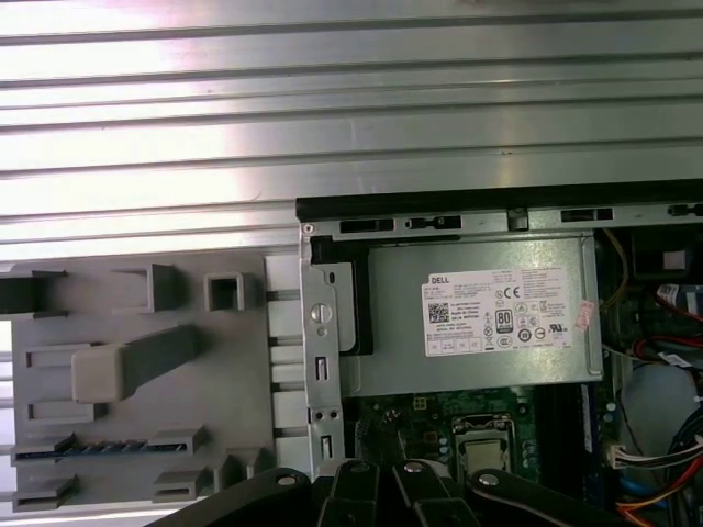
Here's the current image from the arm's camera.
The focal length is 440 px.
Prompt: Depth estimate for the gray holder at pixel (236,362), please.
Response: 37.3 cm

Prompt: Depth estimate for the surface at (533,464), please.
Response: 36.2 cm

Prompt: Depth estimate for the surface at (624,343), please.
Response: 36.1 cm

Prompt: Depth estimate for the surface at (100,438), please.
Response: 36.8 cm

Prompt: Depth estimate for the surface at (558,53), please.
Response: 39.1 cm

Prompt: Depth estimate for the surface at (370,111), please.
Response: 38.6 cm

